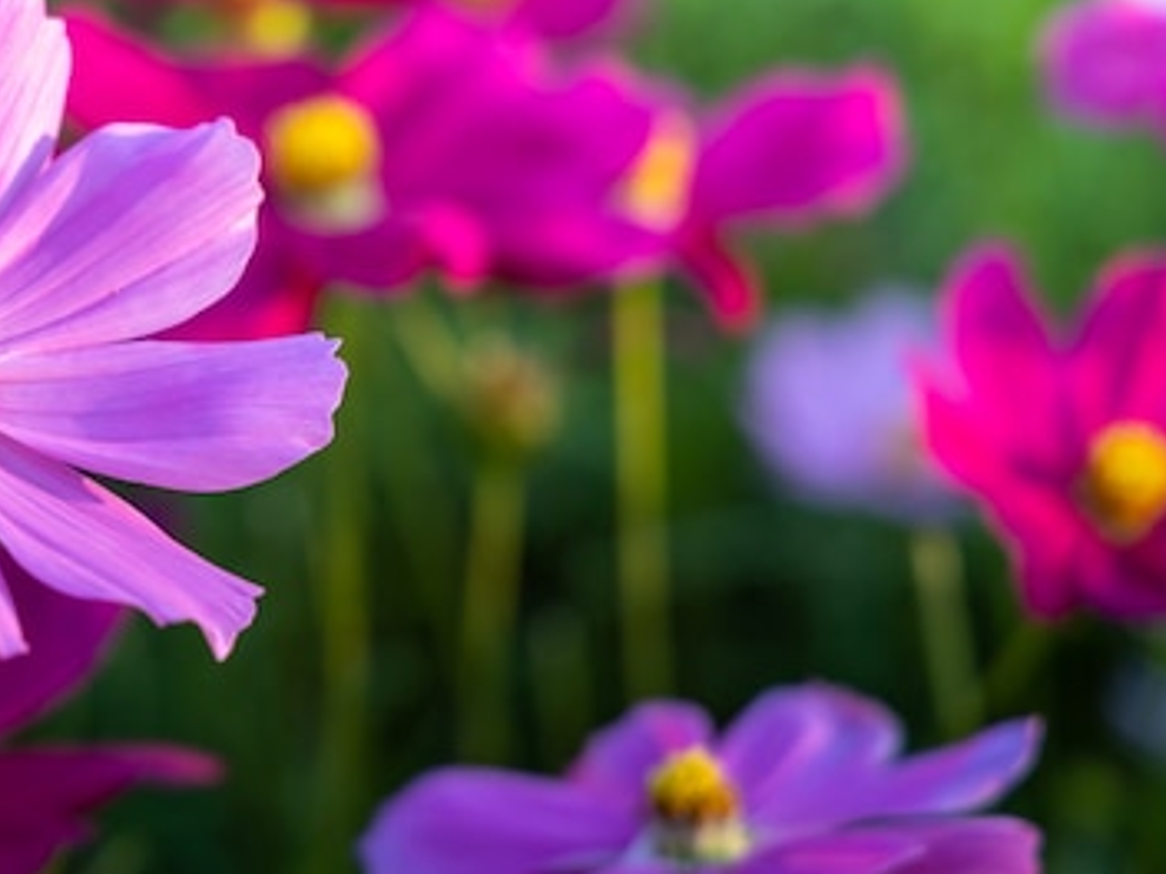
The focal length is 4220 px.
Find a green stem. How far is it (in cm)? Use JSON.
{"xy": [640, 488], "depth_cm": 66.6}
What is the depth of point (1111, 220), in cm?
81.1
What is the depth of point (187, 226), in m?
0.40
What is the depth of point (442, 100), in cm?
51.6
